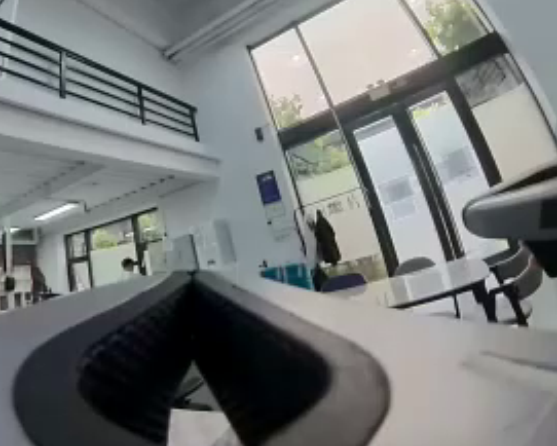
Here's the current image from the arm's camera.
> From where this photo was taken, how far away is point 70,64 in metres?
Roughly 2.77 m.
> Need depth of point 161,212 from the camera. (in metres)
Roughly 5.55 m.
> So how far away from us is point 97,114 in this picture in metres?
Roughly 2.68 m.
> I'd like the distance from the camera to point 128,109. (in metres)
Roughly 3.72 m.
